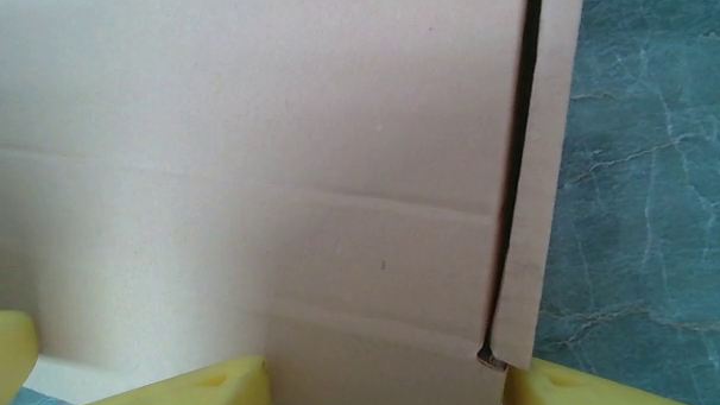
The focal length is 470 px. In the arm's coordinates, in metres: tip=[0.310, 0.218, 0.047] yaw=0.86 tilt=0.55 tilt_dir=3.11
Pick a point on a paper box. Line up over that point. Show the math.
Paper box: pixel (297, 137)
Where the gripper would land: (386, 378)
Gap right in the picture ~ -0.013 m
Gap up in the picture ~ 0.048 m
Picture right, in the arm's axes = (cos(yaw), sin(yaw)) = (cos(0.86), sin(0.86)) = (0.652, 0.758)
Picture up, in the arm's axes = (-sin(yaw), cos(yaw)) = (-0.758, 0.652)
Move = gap right * picture right + gap up * picture up = -0.013 * (0.652, 0.758) + 0.048 * (-0.758, 0.652) = (-0.045, 0.021) m
Target = tip + move = (0.310, 0.218) + (-0.045, 0.021) = (0.265, 0.239) m
Distance to move = sqrt((-0.045)**2 + 0.021**2) = 0.050 m
Lined up before the move (within 0.02 m)? 0.050 >= 0.02, so no
